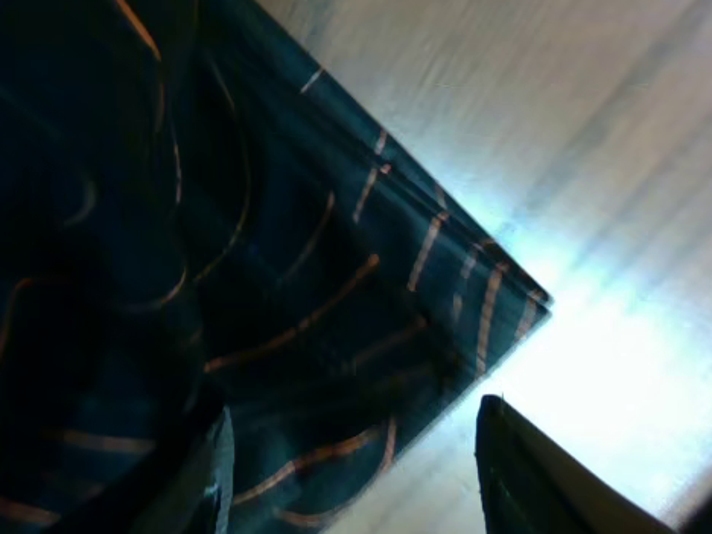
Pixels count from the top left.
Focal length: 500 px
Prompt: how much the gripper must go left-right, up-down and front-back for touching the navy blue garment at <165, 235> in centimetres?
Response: left by 3.1 cm, up by 4.1 cm and forward by 0.4 cm

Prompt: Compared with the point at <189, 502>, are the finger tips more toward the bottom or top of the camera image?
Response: top

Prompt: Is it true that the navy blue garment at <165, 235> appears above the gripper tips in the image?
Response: yes

